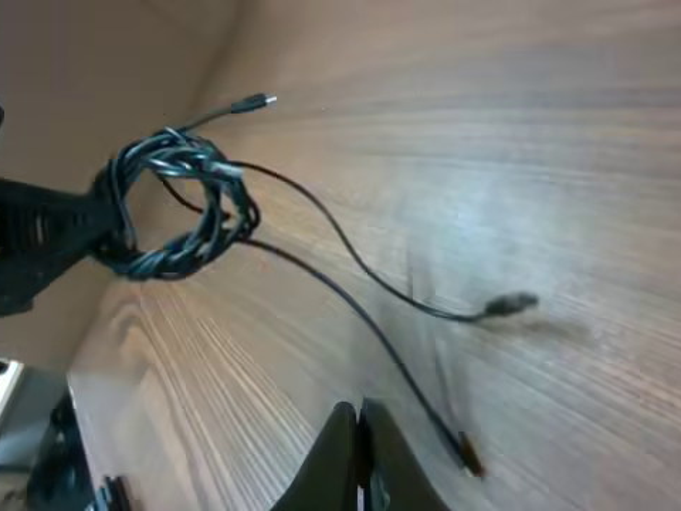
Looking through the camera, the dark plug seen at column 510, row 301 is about 270 millimeters away.
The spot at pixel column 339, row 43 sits 536 millimeters from the camera.
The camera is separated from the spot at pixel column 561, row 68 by 297 millimeters.
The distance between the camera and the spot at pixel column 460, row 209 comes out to 321 millimeters.
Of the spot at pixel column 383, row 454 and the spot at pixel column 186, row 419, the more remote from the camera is the spot at pixel column 186, row 419.
